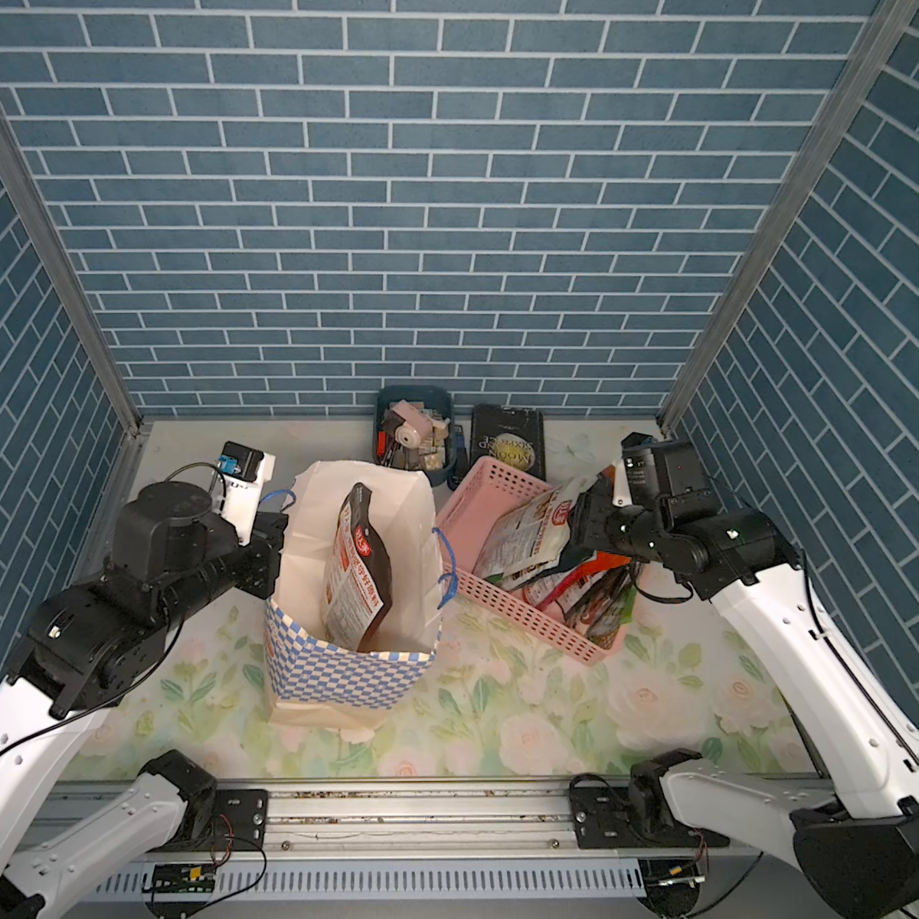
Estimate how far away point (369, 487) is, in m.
0.812
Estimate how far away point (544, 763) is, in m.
0.802
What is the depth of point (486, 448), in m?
1.166
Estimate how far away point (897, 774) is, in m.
0.391
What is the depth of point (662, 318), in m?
1.084
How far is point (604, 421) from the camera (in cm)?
126.4
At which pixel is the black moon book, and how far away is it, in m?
(486, 423), 1.222 m
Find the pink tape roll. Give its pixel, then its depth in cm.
(416, 430), 111.7 cm
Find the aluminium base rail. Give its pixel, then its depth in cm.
(481, 841), 74.3 cm
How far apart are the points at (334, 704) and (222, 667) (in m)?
0.240
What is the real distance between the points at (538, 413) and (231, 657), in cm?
79.6
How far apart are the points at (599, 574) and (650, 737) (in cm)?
25.1
